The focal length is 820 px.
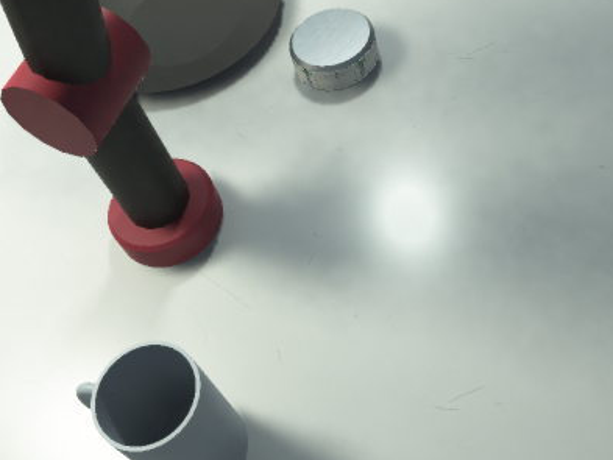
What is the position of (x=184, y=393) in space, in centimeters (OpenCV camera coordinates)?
(-9.5, 12.7, 64.0)

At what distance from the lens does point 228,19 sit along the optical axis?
890 mm

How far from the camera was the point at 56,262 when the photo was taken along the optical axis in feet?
2.522

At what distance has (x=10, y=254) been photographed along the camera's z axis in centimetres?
78.7

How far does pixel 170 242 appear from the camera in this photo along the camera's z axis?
2.326 ft

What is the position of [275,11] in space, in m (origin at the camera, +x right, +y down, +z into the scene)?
(-0.033, -0.229, 0.857)

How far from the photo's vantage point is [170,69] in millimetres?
865

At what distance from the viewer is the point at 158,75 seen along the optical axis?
85.8cm

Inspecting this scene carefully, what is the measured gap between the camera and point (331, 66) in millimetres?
777

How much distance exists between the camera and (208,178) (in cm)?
74.0

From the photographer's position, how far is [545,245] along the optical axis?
667mm
